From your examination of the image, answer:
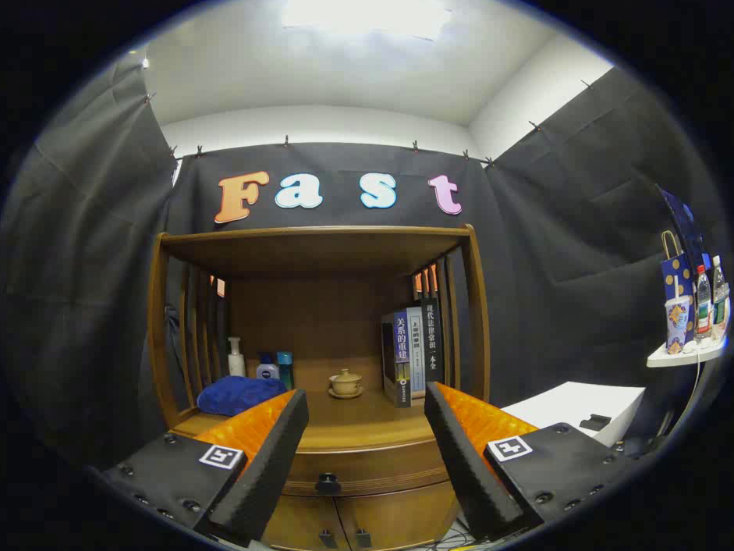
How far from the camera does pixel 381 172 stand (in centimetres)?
149.1

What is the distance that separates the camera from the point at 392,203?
1414mm

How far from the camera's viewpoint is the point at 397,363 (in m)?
0.530

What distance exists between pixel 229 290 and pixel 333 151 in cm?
132.0

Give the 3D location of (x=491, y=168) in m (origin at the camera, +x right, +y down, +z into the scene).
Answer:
(0.964, -0.972, 1.659)

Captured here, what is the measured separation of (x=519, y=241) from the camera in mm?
1346

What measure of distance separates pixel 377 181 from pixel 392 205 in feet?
0.723

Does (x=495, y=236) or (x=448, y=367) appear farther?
(x=495, y=236)

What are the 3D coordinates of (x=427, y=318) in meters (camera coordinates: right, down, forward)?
(0.138, 0.111, 0.568)

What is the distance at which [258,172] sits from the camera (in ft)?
4.493

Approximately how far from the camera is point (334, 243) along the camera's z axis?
1.583 ft

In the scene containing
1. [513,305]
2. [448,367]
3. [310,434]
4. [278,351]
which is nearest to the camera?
[310,434]

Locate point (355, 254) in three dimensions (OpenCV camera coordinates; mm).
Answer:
(-26, -52, 560)

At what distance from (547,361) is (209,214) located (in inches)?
82.14

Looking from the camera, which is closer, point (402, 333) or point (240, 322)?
point (402, 333)

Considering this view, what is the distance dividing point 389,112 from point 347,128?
0.603 metres

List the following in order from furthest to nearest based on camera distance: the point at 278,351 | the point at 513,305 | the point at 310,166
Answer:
the point at 310,166 > the point at 513,305 > the point at 278,351

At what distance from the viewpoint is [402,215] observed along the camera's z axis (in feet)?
4.583

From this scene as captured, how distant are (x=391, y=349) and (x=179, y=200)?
1.520 m

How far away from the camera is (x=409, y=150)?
5.341ft

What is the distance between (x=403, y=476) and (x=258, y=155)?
192.1cm

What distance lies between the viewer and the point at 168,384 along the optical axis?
31.1cm

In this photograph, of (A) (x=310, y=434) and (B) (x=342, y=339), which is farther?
(B) (x=342, y=339)
